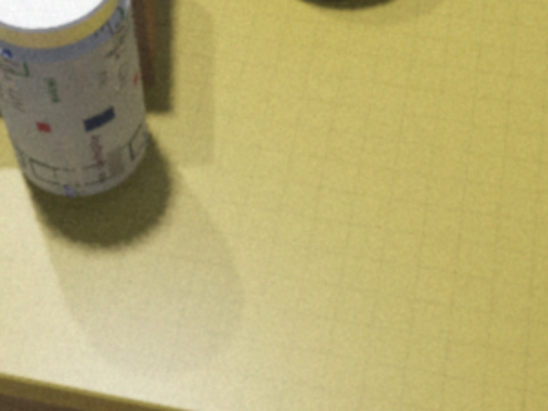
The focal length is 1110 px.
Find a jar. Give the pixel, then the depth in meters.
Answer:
(61, 53), 0.508 meters

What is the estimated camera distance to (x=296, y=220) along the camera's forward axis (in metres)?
0.61

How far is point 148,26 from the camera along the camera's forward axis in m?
0.62

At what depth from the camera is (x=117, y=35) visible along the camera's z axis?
52.3cm

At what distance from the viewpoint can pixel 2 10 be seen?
498 millimetres

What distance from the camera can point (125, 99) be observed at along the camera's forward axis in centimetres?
56.5

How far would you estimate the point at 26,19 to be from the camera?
49.6cm
